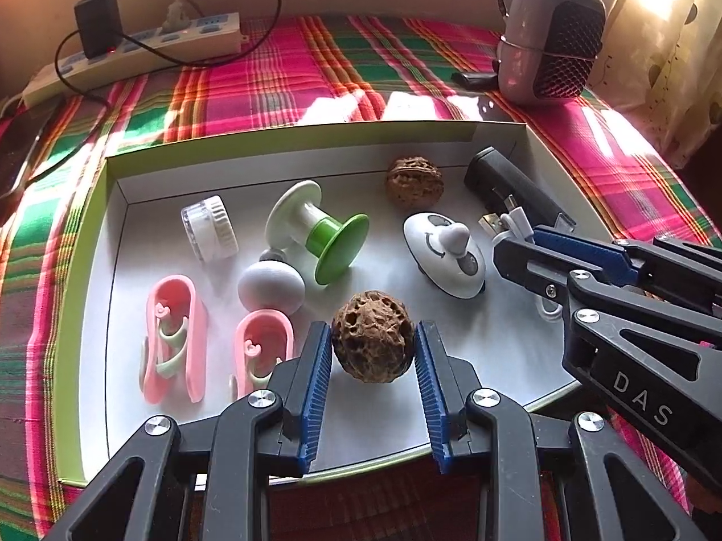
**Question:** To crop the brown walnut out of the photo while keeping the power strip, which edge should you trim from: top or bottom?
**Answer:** Bottom

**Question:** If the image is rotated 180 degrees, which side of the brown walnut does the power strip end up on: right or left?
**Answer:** Right

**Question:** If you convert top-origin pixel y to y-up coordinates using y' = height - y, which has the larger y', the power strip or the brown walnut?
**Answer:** The power strip

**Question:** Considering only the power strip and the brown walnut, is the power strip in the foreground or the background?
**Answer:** The background

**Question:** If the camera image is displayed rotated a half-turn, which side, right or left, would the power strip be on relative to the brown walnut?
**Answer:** Right

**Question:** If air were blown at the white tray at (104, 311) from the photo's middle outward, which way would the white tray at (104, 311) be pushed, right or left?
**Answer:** Left

